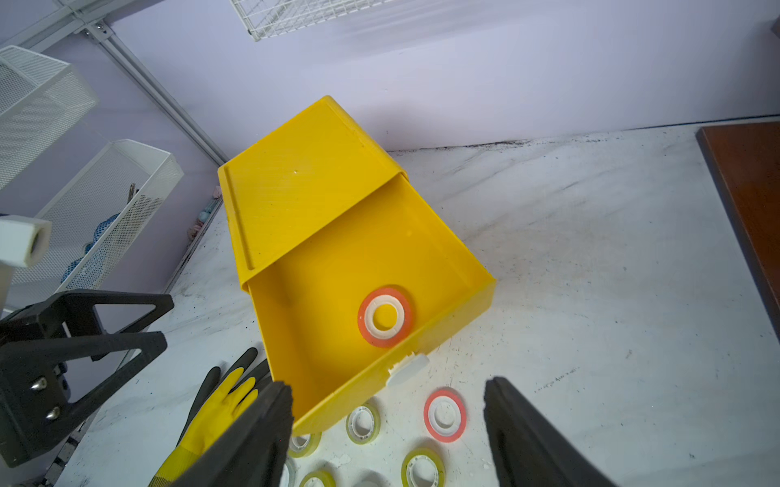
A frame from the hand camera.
Which direction and how far sideways to align the fingertips with the yellow plastic drawer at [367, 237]? Answer: Left by 1.0 inches.
Is the yellow plastic drawer beyond where the jaws end up after a 14 inches advance along their pointing direction? (yes/no) Answer: No.
